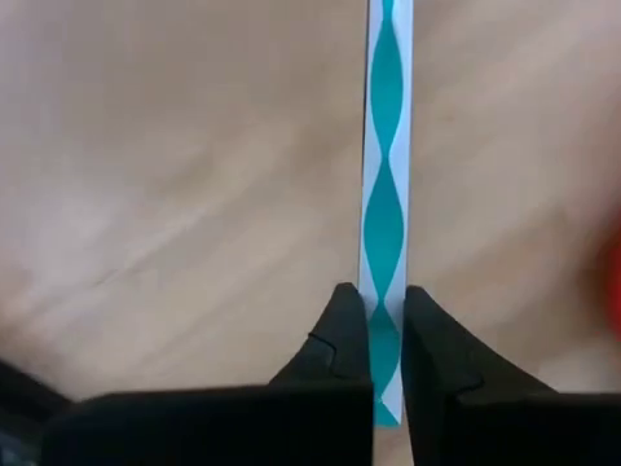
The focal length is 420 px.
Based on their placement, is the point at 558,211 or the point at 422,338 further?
the point at 558,211

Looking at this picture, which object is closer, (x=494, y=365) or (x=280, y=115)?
(x=494, y=365)

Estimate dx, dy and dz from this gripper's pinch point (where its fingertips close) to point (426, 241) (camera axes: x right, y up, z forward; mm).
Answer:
(13, 17, 13)

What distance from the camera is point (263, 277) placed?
12.3cm

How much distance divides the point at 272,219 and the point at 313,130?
0.027 meters

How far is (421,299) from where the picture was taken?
0.313ft

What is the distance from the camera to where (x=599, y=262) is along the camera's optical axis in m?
0.129

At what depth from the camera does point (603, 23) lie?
0.306 ft

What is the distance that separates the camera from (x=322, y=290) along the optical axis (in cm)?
12.7

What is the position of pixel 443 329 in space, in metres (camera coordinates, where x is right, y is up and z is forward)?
(0.025, -0.019, 0.078)

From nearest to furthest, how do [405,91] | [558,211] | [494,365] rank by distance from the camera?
[494,365], [405,91], [558,211]

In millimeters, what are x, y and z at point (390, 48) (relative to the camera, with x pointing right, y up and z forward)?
(17, 40, 90)

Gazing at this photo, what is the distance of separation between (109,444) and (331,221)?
8.4 cm

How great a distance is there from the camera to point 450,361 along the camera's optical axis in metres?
0.067

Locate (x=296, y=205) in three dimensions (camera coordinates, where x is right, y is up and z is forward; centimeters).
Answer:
(-0.3, 0.7, 11.3)

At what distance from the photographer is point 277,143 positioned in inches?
4.09

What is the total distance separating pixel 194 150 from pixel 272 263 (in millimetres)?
37

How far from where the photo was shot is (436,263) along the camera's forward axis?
0.410 ft

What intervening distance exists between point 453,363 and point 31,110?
0.101m

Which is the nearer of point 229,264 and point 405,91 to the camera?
point 405,91

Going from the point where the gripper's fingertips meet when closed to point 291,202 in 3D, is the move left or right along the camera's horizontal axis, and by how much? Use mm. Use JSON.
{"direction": "left", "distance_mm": 26}

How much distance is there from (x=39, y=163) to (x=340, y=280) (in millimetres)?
81

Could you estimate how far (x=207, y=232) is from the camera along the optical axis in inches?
4.53

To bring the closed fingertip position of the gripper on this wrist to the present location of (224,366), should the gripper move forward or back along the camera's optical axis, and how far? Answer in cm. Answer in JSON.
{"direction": "forward", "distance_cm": 3.2}

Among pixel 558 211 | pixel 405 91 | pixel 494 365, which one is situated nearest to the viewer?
pixel 494 365

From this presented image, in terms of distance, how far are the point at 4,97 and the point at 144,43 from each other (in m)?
0.032

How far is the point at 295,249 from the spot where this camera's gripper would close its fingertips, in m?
0.032
